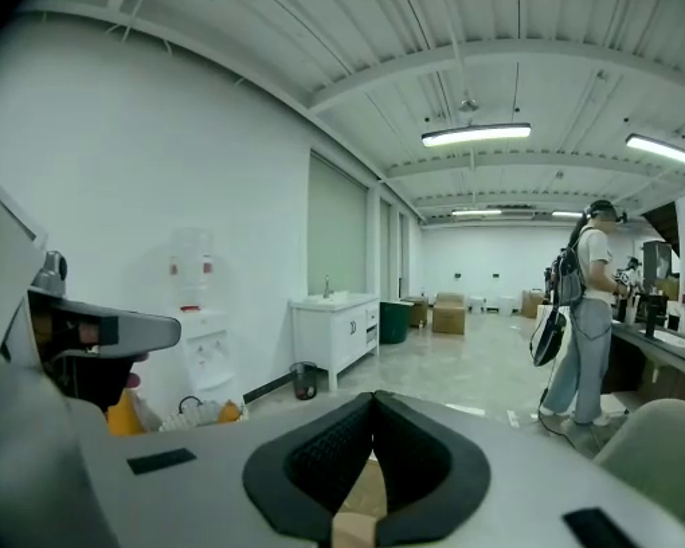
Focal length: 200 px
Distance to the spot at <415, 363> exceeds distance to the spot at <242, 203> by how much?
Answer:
0.61 metres.
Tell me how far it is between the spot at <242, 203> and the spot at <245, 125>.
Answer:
0.68 metres.
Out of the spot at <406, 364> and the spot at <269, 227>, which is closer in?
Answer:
The spot at <269, 227>.
